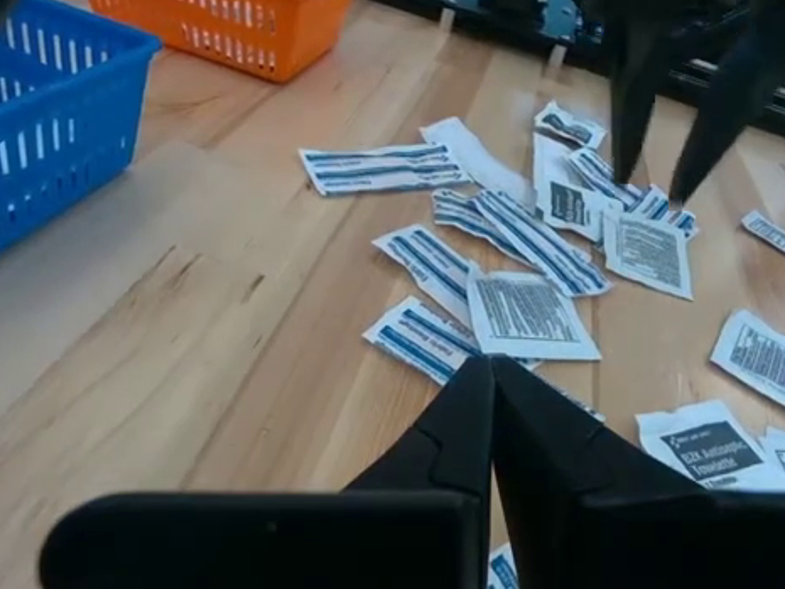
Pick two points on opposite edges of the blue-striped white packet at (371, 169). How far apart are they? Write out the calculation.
Actual size ≈ 8.6 cm
Edges: (308, 172), (460, 166)
Size in pixels = √((460 − 308)² + (172 − 166)²) = 152 px
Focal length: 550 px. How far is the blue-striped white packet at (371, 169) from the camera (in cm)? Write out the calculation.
Distance from the camera = focal length × actual size / size in pixels = 550 × 8.6 / 152 = 31.1 cm
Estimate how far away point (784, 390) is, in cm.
23.8
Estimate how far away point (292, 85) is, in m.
0.34
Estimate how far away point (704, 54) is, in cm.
50.6
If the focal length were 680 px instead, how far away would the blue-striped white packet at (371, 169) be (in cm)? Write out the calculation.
Distance from the camera = focal length × actual size / size in pixels = 680 × 8.6 / 152 = 38.5 cm
